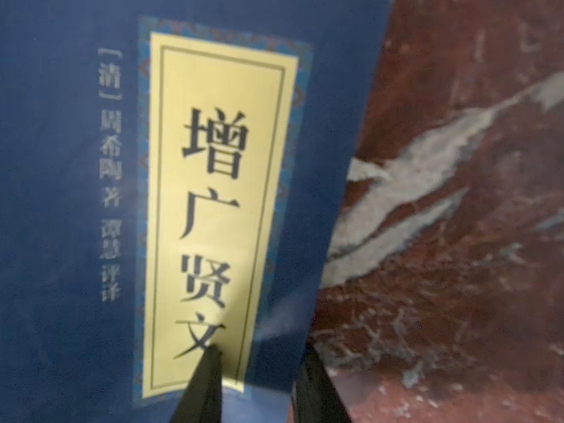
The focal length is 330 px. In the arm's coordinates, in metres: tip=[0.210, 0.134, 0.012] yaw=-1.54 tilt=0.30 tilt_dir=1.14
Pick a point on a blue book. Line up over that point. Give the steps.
Blue book: at (82, 113)
Spot straight below the gripper: (258, 358)
Error right in the image ≈ -0.034 m
Error up in the image ≈ 0.068 m
Image right, in the arm's axes = (cos(yaw), sin(yaw)) = (cos(-1.54), sin(-1.54)) = (0.031, -1.000)
Image up, in the arm's axes = (-sin(yaw), cos(yaw)) = (1.000, 0.031)
Move = error right · image right + error up · image up = -0.034 · (0.031, -1.000) + 0.068 · (1.000, 0.031) = (0.067, 0.036) m
Target = tip + move = (0.210, 0.134) + (0.067, 0.036) = (0.277, 0.170) m
Distance to move = √(0.067² + 0.036²) = 0.076 m
Lined up to begin with (within 0.02 m)? 0.076 ≥ 0.02, so no
